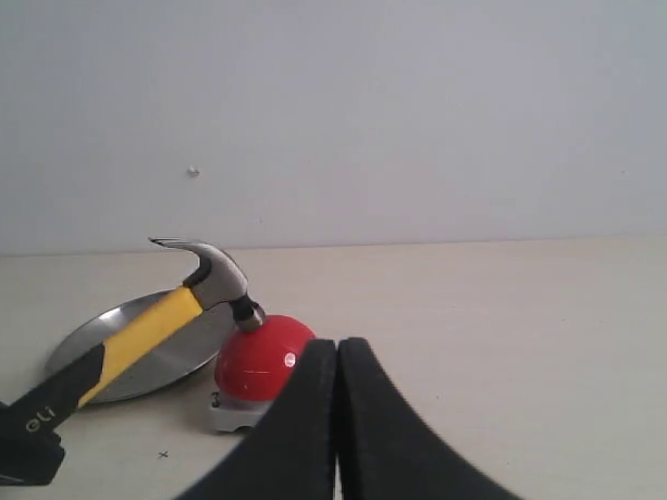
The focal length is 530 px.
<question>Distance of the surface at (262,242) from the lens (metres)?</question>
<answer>0.822m</answer>
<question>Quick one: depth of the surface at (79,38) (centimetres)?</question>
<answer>74.3cm</answer>
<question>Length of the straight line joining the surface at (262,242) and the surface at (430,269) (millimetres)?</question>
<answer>280mm</answer>
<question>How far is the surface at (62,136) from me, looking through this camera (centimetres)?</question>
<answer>83.4cm</answer>
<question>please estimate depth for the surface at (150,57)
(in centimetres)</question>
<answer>72.7cm</answer>
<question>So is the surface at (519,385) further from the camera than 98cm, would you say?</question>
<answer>No</answer>
